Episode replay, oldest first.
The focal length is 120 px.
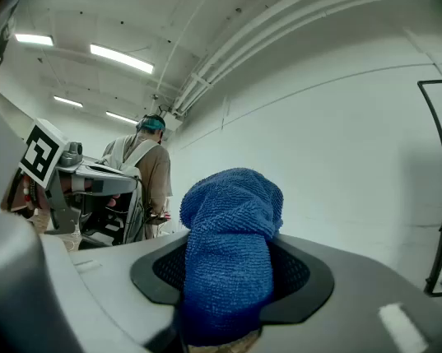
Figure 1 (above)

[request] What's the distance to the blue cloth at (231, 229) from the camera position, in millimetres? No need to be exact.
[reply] The depth is 73 millimetres.
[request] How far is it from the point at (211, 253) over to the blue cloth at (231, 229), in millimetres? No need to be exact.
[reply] It's about 20 millimetres.
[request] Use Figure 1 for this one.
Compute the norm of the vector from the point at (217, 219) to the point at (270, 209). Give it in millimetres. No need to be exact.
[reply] Estimated: 38 millimetres.
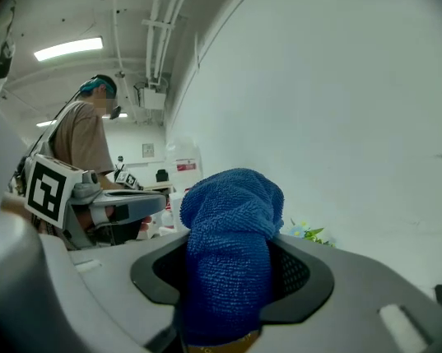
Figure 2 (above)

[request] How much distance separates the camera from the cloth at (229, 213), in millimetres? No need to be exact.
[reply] It's about 73 millimetres away.
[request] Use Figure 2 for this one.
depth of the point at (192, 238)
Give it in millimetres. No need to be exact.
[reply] The point at (192, 238) sits about 75 millimetres away.
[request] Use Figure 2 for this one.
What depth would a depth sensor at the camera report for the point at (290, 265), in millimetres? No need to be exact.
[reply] The depth is 59 millimetres.
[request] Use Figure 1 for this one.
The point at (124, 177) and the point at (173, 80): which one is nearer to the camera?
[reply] Pretty sure it's the point at (124, 177).
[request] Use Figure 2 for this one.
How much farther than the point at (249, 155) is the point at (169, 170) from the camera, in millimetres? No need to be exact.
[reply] 547 millimetres behind.
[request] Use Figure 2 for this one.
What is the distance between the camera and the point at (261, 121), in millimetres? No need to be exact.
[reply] Approximately 445 millimetres.
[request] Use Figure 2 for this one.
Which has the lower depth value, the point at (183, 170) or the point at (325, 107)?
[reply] The point at (325, 107) is closer.
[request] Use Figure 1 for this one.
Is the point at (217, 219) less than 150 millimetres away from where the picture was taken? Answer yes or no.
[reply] yes
